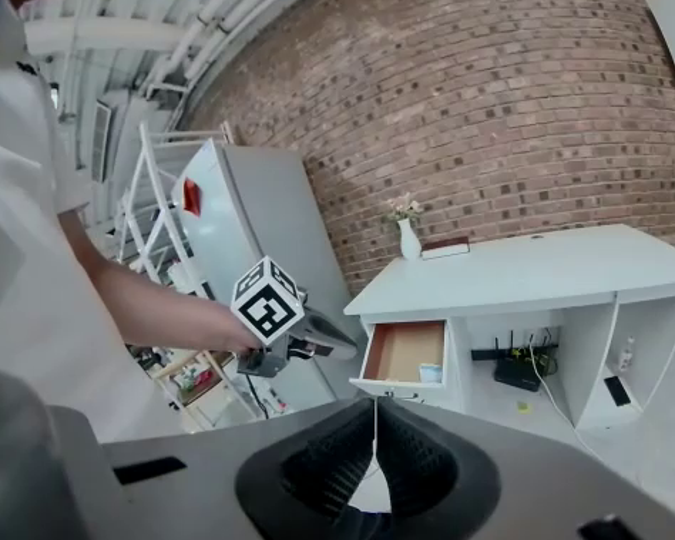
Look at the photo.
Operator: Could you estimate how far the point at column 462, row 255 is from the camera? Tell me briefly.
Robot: Close to 35.4 in.
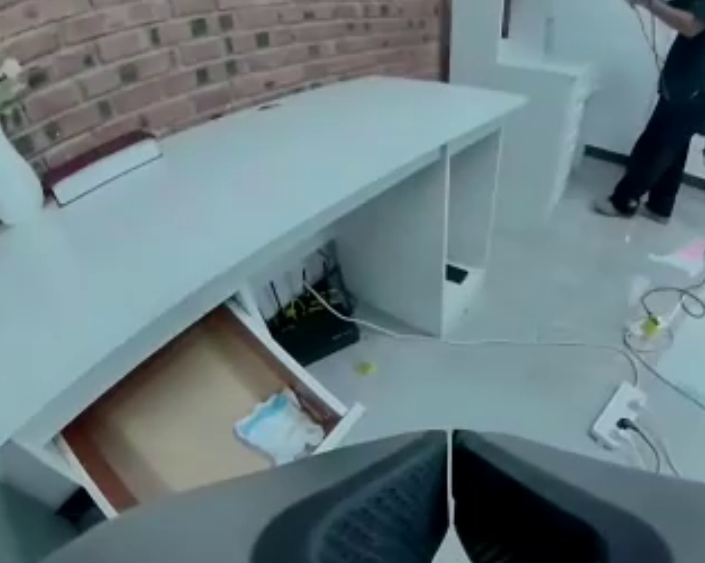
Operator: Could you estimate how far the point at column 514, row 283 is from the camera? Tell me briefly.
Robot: Close to 53.8 in.
